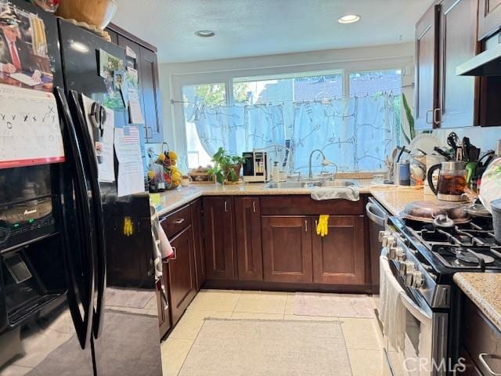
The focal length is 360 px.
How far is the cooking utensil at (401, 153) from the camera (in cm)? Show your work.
Edge pixels: (393, 162), (408, 149)
Real span ≈ 15.6 cm
Apparent span = √((408 − 393)² + (162 − 149)²) = 20 px
Depth = focal length × real span ÷ apparent span = 360 × 15.6 ÷ 20 = 280.8 cm
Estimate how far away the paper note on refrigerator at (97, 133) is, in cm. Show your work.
Edge pixels: (94, 100), (112, 182)
Real span ≈ 28.9 cm
Apparent span = √((112 − 94)² + (182 − 100)²) = 84 px
Depth = focal length × real span ÷ apparent span = 360 × 28.9 ÷ 84 = 123.9 cm
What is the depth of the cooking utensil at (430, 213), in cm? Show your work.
Edge pixels: (399, 213), (467, 214)
Real span ≈ 30.1 cm
Apparent span = √((467 − 399)² + (214 − 213)²) = 68 px
Depth = focal length × real span ÷ apparent span = 360 × 30.1 ÷ 68 = 159.4 cm
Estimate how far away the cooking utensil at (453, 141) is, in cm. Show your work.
Edge pixels: (453, 131), (453, 150)
Real span ≈ 12.4 cm
Apparent span = 150 − 131 = 19 px
Depth = focal length × real span ÷ apparent span = 360 × 12.4 ÷ 19 = 234.9 cm
